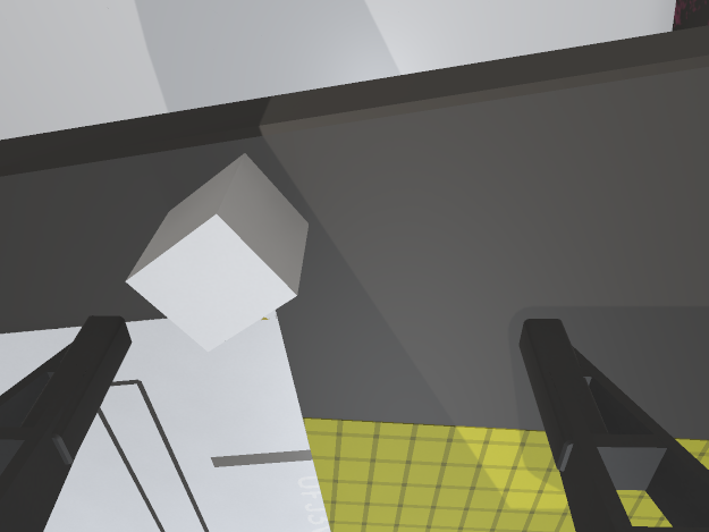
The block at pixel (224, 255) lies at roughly 11.5 cm from the camera.
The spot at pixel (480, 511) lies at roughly 21.5 cm from the camera.
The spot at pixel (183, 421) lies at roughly 18.9 cm from the camera.
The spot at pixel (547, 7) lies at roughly 82.0 cm from the camera.
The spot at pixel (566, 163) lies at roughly 13.8 cm from the camera.
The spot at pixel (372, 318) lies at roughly 16.5 cm from the camera.
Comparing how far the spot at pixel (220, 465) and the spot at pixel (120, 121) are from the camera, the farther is the spot at pixel (220, 465).
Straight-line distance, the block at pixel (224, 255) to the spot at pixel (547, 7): 85.7 cm.
